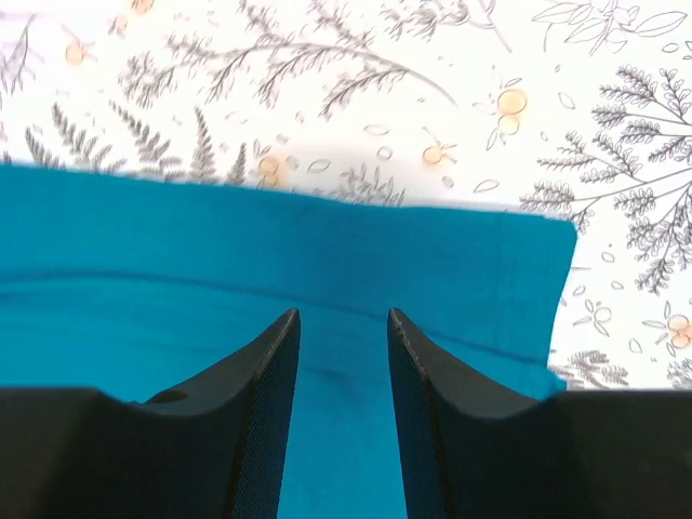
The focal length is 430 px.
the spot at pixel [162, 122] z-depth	20.5 centimeters
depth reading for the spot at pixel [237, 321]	22.1 centimeters
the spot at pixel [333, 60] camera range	19.4 centimeters
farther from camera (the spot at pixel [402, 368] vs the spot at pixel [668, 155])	The spot at pixel [668, 155]
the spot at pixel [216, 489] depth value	6.3 centimeters
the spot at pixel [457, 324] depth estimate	21.5 centimeters
